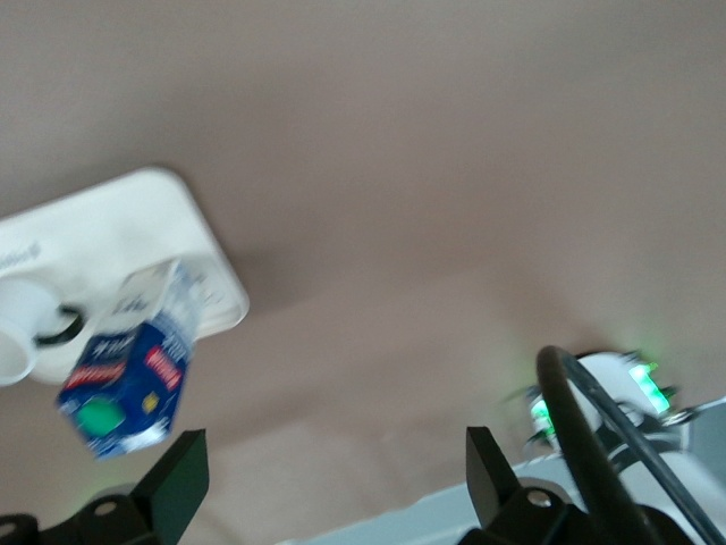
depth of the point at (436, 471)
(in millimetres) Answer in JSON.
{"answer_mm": 815}
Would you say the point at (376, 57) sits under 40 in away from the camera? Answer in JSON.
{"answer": true}
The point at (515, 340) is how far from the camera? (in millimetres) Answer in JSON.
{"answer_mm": 656}
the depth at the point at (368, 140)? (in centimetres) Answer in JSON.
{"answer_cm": 47.6}
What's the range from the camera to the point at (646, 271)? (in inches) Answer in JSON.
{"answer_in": 24.2}
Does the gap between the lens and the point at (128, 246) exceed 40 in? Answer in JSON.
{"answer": false}
